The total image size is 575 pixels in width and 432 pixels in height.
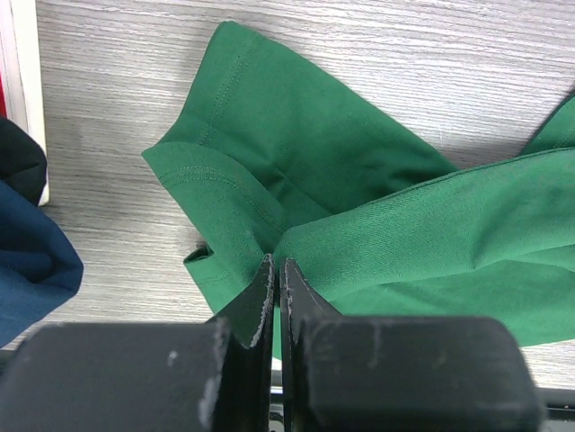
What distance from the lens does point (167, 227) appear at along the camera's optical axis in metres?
0.264

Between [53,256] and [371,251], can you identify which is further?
[371,251]

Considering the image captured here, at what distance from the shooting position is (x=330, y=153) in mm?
251

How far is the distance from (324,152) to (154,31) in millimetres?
134

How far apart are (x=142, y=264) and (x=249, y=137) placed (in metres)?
0.130

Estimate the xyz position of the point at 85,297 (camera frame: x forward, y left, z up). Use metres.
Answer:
(0.281, 0.163, -0.064)

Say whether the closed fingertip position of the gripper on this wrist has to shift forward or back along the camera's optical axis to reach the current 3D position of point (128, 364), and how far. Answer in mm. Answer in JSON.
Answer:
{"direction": "back", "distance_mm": 118}

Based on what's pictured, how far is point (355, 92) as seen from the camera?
9.32 inches

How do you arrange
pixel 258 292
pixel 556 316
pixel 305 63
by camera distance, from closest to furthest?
pixel 258 292 < pixel 305 63 < pixel 556 316

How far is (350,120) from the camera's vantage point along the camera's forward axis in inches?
9.51

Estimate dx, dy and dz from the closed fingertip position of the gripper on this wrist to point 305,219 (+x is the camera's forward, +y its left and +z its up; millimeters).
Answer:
(108, -16, 17)

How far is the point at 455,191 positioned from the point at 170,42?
201 mm

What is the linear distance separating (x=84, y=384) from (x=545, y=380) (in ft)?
1.393

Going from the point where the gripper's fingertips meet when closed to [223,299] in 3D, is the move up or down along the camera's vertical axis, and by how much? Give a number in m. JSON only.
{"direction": "down", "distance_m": 0.041}

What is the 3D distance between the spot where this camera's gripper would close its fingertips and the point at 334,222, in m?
0.062

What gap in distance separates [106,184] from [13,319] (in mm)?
117

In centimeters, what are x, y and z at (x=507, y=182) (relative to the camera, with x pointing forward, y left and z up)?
(22.1, -13.8, 2.3)

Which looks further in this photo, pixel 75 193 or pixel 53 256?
pixel 75 193

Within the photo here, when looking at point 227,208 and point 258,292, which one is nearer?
point 258,292

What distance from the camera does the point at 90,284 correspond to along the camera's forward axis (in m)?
0.278

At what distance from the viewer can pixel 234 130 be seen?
238 millimetres

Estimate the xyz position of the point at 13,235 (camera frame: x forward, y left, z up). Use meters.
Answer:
(0.165, 0.130, -0.008)

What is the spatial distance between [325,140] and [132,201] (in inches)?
5.74

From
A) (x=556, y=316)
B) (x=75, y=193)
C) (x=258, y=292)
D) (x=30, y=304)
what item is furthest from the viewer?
(x=556, y=316)

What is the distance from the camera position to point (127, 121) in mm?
237

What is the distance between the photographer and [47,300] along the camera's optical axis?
0.155 meters

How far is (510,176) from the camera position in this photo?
0.221 metres
